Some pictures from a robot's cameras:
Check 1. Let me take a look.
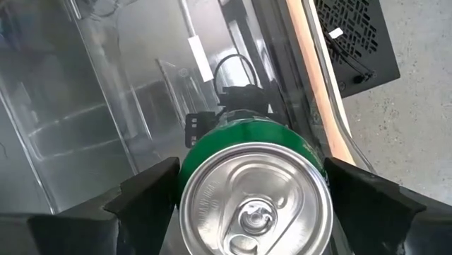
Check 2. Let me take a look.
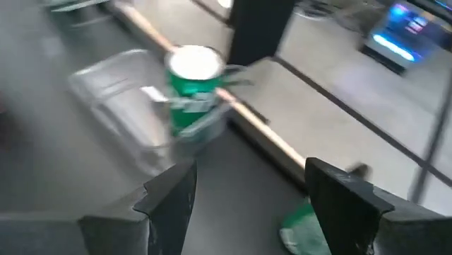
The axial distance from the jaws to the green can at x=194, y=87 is 0.153 m.
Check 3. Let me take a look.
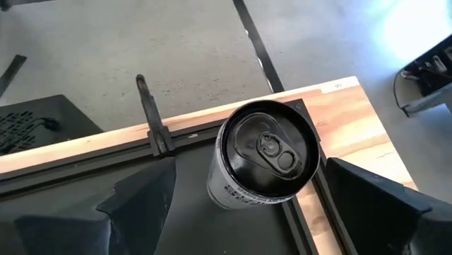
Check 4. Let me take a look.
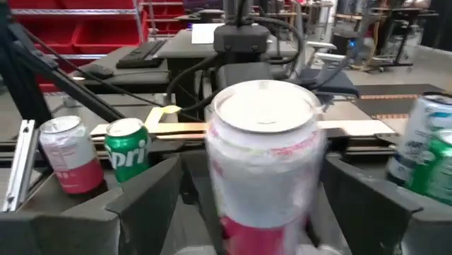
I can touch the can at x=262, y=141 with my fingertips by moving 0.005 m to the right, 0.013 m up and 0.001 m forward.
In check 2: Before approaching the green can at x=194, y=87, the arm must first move 0.048 m to the left and 0.010 m up.
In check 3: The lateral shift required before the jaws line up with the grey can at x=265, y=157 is 0.008 m to the right.
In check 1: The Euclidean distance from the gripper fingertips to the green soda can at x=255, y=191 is 0.027 m.
